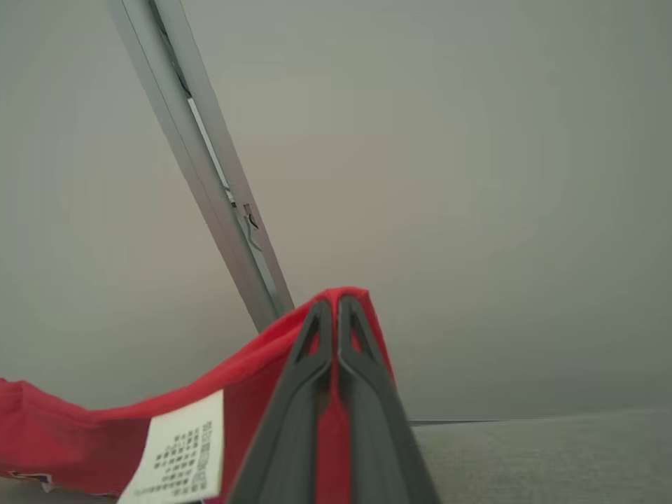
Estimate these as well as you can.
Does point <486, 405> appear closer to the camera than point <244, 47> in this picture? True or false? False
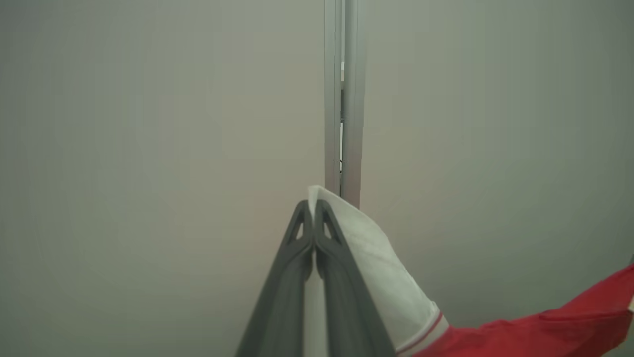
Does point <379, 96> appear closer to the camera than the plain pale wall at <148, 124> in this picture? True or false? False
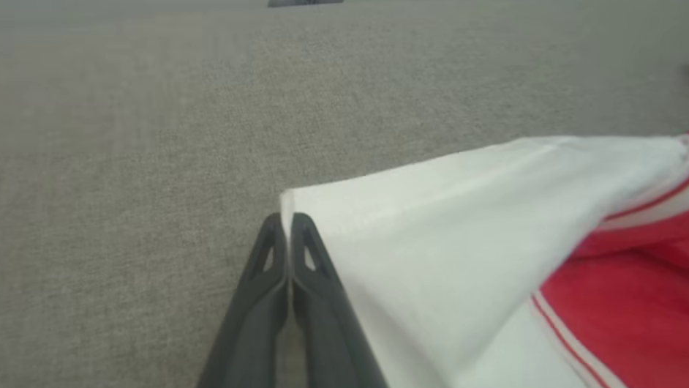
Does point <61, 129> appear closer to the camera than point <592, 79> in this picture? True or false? True
